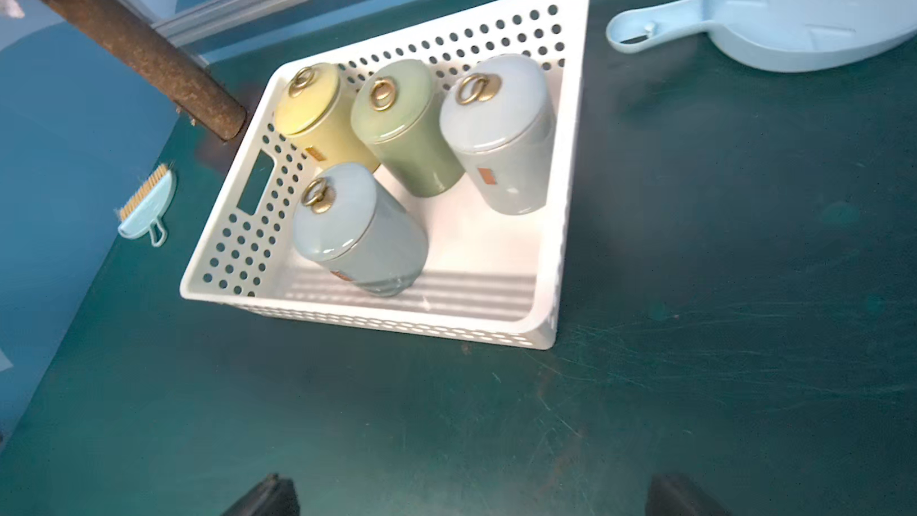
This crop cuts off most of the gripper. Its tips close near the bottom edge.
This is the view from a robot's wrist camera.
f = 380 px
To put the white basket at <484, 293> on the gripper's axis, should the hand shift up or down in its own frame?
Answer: Down
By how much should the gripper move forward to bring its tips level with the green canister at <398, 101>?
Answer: About 271 millimeters
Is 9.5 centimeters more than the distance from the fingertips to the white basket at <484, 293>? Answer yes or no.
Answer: No
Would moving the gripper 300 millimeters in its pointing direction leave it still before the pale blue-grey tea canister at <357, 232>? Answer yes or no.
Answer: No
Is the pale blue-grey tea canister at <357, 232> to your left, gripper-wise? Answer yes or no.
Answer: Yes
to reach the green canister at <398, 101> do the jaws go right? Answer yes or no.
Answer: No
